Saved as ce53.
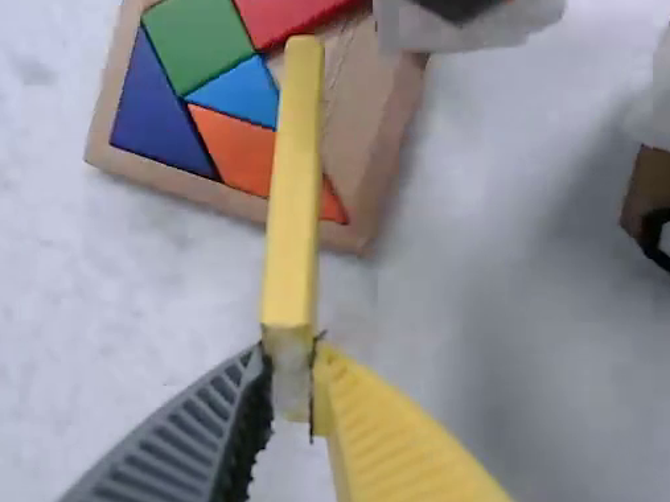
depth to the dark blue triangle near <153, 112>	23.8 centimetres
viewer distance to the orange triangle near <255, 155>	23.2 centimetres
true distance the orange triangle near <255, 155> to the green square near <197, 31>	5.4 centimetres
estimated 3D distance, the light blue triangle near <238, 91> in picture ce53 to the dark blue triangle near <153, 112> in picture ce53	3.6 centimetres
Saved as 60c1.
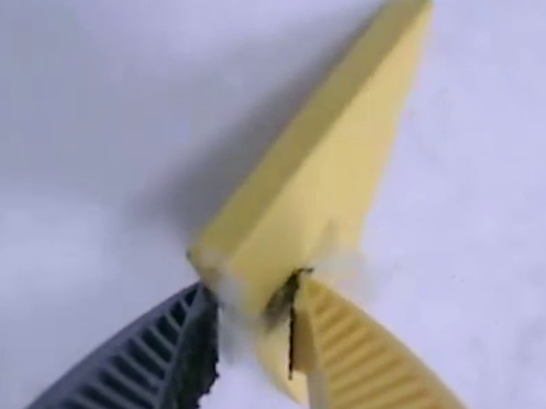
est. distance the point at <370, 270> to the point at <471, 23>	5.5 centimetres
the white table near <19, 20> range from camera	11.9 centimetres
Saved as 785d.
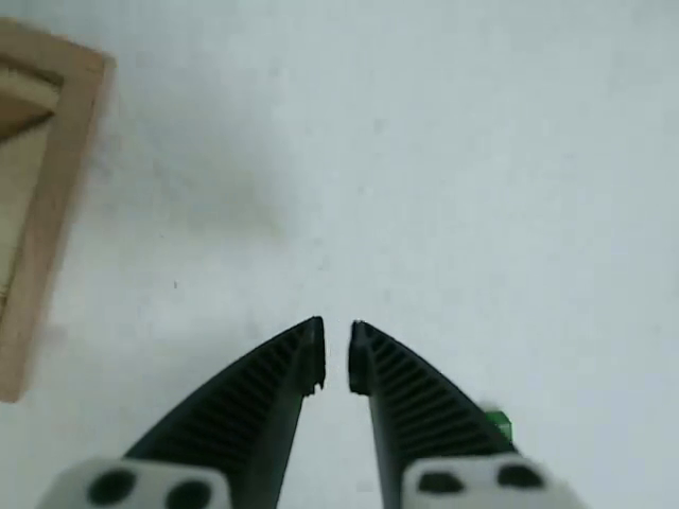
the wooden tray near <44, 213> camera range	15.0 centimetres
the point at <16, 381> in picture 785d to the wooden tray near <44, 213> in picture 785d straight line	6.0 centimetres
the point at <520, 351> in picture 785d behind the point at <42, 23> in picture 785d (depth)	4.8 centimetres
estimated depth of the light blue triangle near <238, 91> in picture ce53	23.2 centimetres
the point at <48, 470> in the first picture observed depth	26.7 centimetres
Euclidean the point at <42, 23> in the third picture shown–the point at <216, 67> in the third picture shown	5.0 centimetres
